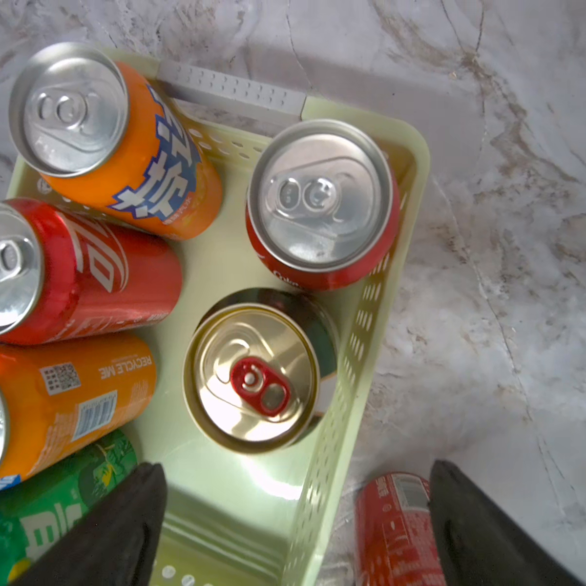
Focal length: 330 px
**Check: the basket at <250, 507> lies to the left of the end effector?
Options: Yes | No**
Yes

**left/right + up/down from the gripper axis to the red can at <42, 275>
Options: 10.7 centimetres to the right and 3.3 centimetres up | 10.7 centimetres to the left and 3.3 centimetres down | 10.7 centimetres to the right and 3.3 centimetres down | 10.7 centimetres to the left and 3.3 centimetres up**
10.7 centimetres to the left and 3.3 centimetres up

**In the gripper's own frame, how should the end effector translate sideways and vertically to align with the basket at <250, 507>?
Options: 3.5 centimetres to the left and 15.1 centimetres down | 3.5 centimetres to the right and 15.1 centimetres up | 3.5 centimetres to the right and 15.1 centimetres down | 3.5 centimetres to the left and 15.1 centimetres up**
3.5 centimetres to the left and 15.1 centimetres down

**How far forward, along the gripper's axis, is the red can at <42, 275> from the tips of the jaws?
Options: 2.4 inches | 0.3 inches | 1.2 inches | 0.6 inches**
2.4 inches

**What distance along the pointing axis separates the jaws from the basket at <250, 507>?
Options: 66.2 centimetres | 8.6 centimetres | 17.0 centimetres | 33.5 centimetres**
8.6 centimetres

